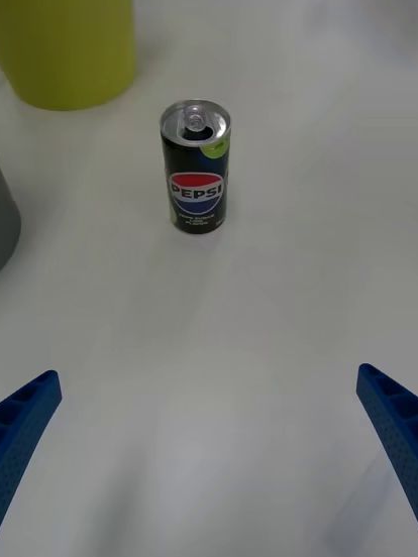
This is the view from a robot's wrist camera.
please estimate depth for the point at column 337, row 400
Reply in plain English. About 286 millimetres from the camera.
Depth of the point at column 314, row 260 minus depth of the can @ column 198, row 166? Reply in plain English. It's 58 millimetres deeper.
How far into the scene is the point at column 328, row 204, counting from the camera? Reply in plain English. Approximately 380 millimetres.
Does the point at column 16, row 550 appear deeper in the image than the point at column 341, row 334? no
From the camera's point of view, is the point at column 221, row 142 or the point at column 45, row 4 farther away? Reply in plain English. The point at column 45, row 4 sits farther back.
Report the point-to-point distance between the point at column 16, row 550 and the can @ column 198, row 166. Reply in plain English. roughly 271 millimetres
